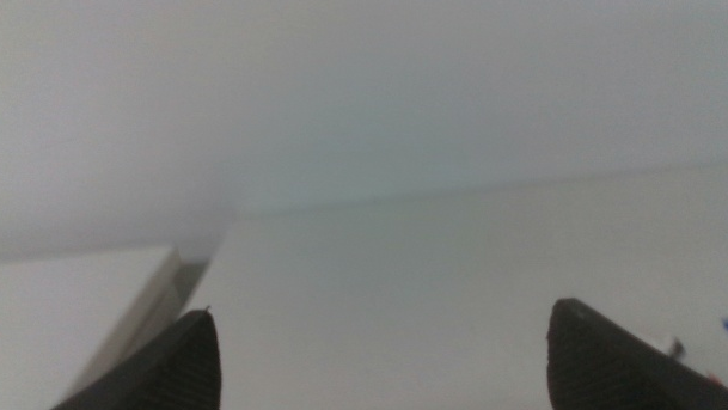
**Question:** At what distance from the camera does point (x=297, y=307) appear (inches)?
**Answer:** 19.1

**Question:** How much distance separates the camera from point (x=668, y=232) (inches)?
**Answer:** 19.7

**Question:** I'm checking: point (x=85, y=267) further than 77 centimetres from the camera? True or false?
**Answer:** false

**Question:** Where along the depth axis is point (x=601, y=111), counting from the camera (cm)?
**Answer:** 61.6

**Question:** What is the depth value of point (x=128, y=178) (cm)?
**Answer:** 67.4

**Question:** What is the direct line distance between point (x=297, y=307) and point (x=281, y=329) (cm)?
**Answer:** 3.0

